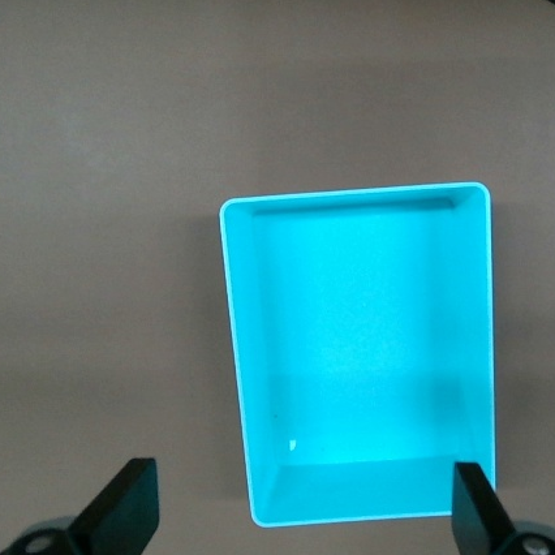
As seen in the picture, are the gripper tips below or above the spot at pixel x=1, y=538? above
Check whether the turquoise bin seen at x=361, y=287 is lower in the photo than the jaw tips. no
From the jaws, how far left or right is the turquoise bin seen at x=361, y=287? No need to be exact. right 3 centimeters
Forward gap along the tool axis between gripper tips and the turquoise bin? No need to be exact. roughly 40 centimeters
